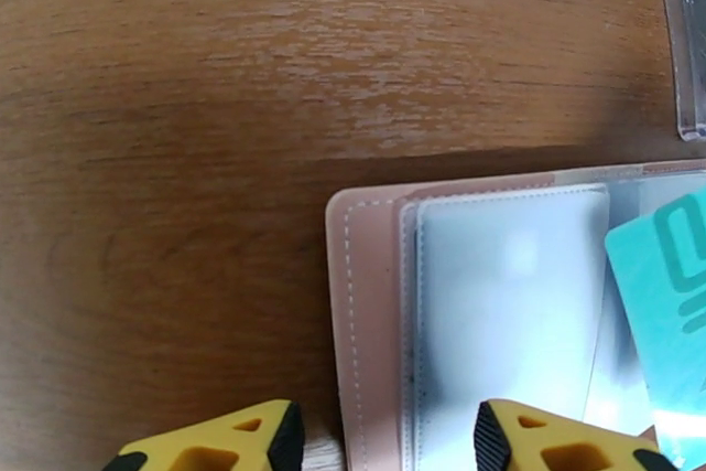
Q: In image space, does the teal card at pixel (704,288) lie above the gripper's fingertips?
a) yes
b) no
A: a)
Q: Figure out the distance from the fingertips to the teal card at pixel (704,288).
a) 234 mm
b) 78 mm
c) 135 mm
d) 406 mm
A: b)
